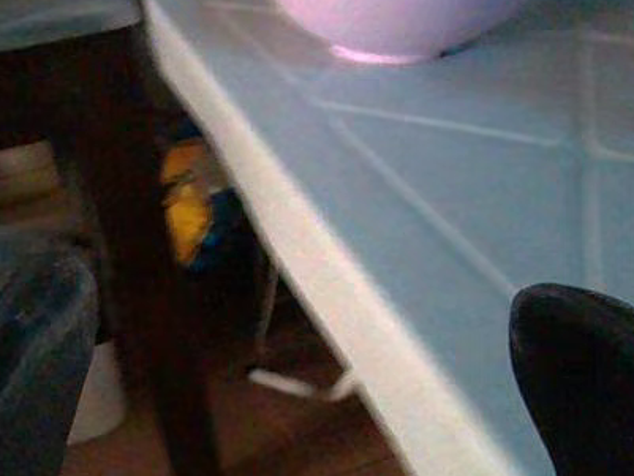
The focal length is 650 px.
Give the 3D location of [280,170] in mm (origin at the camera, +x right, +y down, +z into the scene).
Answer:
(-13, -24, 228)

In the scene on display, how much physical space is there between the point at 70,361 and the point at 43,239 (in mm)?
911

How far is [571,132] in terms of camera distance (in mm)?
236

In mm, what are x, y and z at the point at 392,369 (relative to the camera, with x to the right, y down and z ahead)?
(19, 34, 165)

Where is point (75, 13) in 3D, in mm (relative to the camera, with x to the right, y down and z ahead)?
(-152, -141, 393)

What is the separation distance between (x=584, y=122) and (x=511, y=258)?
0.283 ft

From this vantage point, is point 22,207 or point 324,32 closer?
point 324,32

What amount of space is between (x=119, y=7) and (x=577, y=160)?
30.6 centimetres

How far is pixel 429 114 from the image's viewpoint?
0.252 meters

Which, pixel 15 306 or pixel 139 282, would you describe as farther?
pixel 139 282

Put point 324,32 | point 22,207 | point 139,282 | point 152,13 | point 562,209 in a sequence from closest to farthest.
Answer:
1. point 562,209
2. point 324,32
3. point 152,13
4. point 139,282
5. point 22,207

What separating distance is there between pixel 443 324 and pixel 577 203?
2.70 inches

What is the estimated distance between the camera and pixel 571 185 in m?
0.208

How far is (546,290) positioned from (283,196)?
0.135 m

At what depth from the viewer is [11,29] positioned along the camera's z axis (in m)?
0.379

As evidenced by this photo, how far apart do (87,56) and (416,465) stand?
0.354 metres

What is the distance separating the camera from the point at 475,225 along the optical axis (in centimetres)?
19.4

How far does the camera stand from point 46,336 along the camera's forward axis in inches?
2.94

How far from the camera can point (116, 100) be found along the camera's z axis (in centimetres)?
44.2

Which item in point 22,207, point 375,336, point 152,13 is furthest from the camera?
point 22,207

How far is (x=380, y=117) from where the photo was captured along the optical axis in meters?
0.252

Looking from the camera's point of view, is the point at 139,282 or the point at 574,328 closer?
the point at 574,328

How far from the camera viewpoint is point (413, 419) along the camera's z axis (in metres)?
0.158
